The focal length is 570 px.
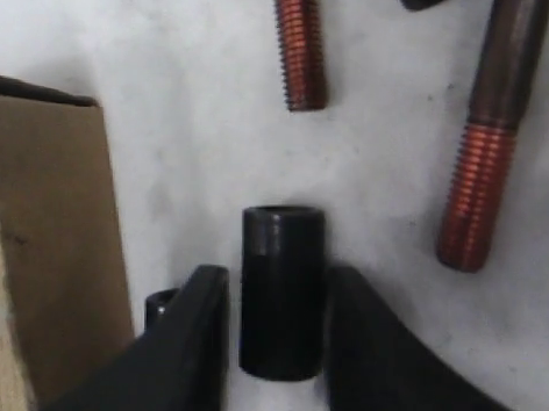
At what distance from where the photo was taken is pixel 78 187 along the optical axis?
0.144 m

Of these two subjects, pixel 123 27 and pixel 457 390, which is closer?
pixel 457 390

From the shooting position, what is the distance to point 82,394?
0.074 m

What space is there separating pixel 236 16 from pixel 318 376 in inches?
3.33

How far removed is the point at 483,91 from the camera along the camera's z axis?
10.1 centimetres

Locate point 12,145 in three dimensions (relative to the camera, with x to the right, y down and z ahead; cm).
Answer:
(-5.9, -1.3, 12.8)

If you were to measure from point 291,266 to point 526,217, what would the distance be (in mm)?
45

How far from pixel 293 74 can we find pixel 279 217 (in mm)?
30

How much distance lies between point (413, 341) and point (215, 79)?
7.8 cm

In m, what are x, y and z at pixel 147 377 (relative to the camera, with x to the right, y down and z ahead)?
(-0.017, 0.023, 0.078)

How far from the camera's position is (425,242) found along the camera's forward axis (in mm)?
117

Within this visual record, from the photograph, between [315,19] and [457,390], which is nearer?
[457,390]

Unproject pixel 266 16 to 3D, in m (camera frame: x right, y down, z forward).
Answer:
(-0.002, -0.044, 0.129)

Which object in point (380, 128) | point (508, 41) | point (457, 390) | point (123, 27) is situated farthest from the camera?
point (123, 27)

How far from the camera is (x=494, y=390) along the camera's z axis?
11.3 cm

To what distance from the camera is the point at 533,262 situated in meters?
0.108

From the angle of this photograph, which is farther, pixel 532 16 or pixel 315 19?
pixel 315 19

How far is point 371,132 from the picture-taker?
120 mm

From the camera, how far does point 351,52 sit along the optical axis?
12.1 cm

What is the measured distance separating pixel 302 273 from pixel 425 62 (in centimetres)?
4.9

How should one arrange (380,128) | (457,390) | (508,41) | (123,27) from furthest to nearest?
1. (123,27)
2. (380,128)
3. (508,41)
4. (457,390)

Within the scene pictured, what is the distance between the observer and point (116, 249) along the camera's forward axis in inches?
6.04

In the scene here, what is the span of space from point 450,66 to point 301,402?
0.080m
